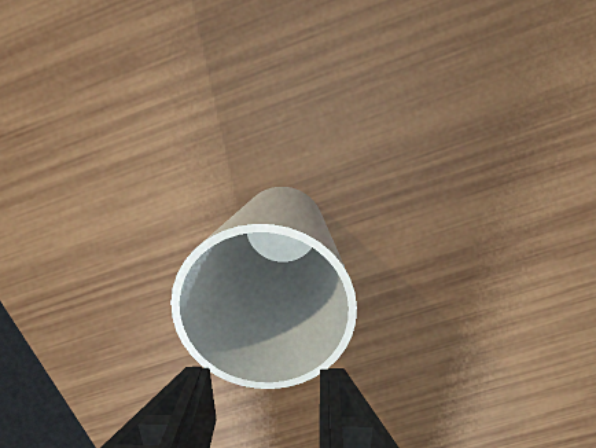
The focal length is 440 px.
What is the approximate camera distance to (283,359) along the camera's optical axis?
183 mm

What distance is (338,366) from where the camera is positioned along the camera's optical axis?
0.29 meters

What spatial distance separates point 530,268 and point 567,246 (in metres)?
0.02

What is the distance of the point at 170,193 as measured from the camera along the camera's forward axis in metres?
0.26

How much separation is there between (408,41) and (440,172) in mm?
72

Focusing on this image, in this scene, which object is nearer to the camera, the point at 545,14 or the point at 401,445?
the point at 545,14

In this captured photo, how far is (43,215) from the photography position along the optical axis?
0.863 feet

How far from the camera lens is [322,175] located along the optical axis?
25.0 cm

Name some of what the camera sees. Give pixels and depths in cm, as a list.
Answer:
- cup [267, 294]: 22.8 cm

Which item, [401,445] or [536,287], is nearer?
[536,287]

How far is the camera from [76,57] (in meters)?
0.23

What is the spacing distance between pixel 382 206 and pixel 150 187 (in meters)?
0.13

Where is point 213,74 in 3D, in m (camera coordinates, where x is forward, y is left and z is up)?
(0.235, 0.044, 0.079)

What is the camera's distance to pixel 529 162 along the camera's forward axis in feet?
0.80

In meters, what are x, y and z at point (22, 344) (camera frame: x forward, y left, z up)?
(1.140, 0.704, -0.309)

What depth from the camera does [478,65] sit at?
0.23 meters

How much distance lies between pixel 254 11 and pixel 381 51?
0.07 meters

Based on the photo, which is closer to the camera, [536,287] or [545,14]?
[545,14]
